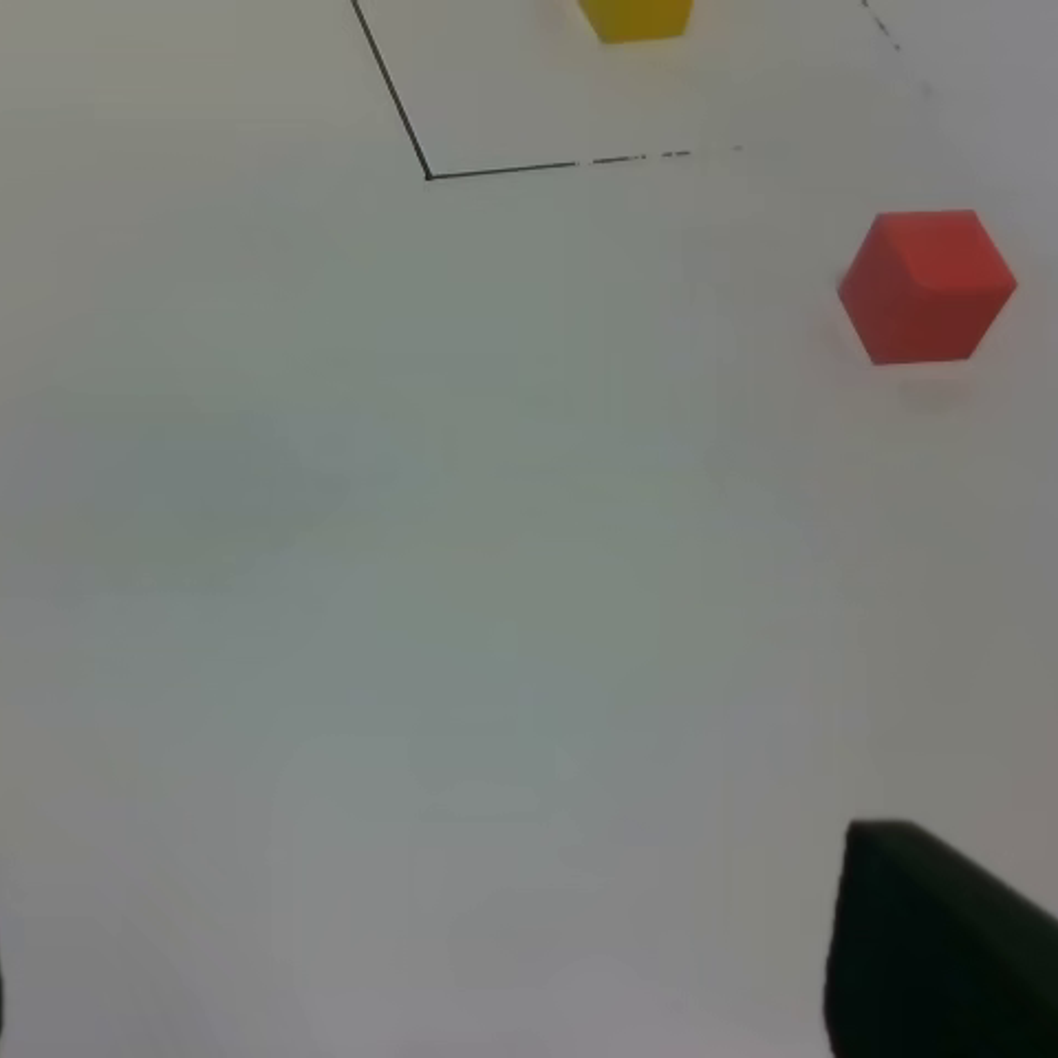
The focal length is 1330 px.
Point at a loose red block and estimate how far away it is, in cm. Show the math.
Position in the image: (926, 285)
Edges: (838, 290), (1014, 285)
Apparent span = sqrt((1014 - 838)^2 + (290 - 285)^2) = 176 px
Real span: about 6.3 cm
Distance from the camera = focal length * real span / apparent span = 1330 * 6.3 / 176 = 47.6 cm
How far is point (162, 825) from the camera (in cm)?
35.1
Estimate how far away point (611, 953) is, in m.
0.340
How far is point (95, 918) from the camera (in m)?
0.335
